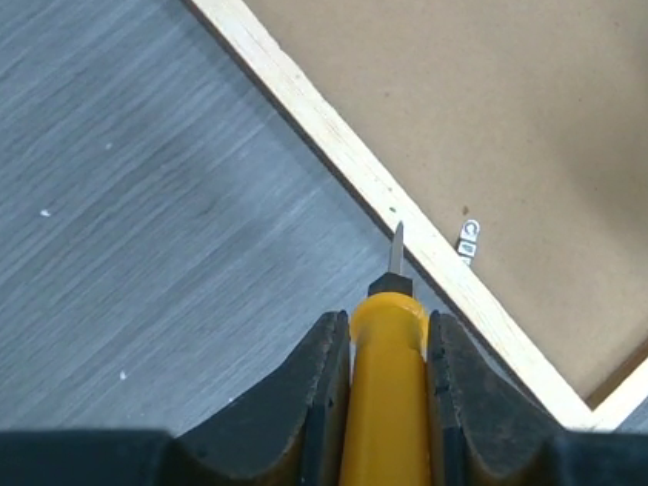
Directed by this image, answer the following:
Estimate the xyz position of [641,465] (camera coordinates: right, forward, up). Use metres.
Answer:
(0.016, 0.032, -0.011)

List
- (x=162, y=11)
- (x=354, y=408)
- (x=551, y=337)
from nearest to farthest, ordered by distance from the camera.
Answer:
(x=354, y=408) < (x=162, y=11) < (x=551, y=337)

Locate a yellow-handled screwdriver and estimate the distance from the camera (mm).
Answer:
(388, 399), 109 mm

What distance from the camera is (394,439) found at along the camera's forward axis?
0.10m

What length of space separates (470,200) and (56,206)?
0.17 m

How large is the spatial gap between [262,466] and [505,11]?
266 millimetres

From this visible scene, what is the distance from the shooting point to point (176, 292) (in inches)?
11.23

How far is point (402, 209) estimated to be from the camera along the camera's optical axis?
284mm

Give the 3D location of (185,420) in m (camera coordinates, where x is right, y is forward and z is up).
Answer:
(-0.058, 0.290, -0.076)

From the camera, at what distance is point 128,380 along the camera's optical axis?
0.939 ft

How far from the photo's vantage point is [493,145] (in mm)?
289

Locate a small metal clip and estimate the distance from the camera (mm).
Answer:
(468,242), 292 mm

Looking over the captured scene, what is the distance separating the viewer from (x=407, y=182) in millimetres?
287

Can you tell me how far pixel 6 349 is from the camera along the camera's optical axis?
0.28 metres

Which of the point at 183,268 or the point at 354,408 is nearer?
the point at 354,408

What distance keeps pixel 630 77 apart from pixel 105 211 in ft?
0.78

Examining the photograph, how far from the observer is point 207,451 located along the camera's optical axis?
75 millimetres

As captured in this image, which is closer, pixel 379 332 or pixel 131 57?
pixel 379 332

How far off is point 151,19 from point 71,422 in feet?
0.55
